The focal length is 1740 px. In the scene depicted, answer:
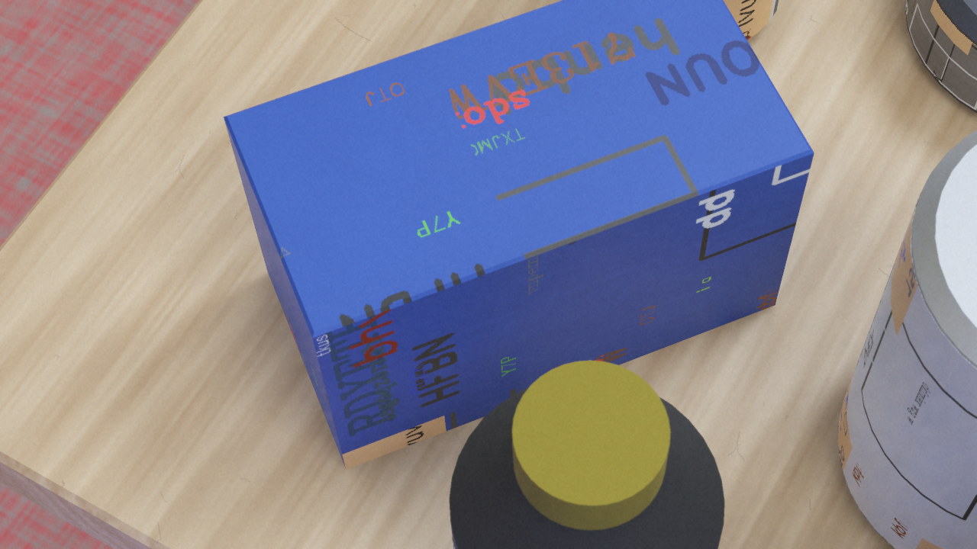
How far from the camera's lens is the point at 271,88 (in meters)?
0.511

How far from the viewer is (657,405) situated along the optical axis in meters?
0.332

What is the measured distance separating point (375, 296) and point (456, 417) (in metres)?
0.073

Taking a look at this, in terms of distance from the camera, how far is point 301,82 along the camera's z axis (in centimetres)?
51.2

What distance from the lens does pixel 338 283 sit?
0.390 metres

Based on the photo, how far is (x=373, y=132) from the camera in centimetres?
41.0

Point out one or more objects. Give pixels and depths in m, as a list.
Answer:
- bottle (586,469): 0.326 m

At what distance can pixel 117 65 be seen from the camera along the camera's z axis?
1.340m

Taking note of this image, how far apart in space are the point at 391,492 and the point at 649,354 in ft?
0.258

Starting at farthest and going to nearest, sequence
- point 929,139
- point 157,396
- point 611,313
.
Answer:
point 929,139 → point 157,396 → point 611,313

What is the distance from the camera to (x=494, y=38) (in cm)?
42.2

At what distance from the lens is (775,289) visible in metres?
0.463

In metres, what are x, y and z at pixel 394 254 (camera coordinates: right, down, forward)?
(-0.021, -0.005, 0.394)

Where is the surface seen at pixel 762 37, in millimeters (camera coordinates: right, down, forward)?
(81, -70, 516)

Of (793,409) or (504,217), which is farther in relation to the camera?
(793,409)

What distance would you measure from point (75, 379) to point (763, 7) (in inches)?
8.65

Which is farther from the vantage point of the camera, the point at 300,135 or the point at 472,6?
the point at 472,6

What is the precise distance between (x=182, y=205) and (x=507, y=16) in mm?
113
